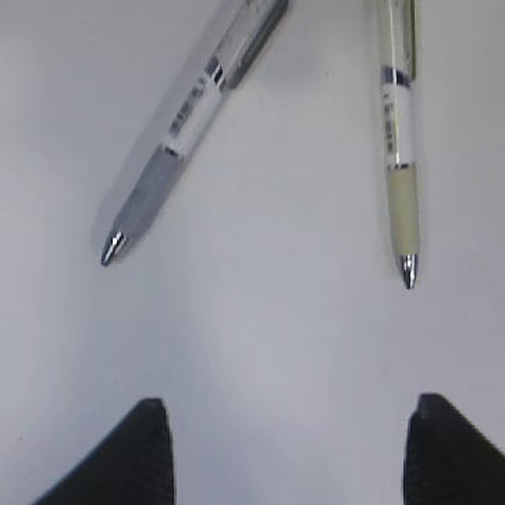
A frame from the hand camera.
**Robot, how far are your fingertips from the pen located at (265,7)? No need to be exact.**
8 inches

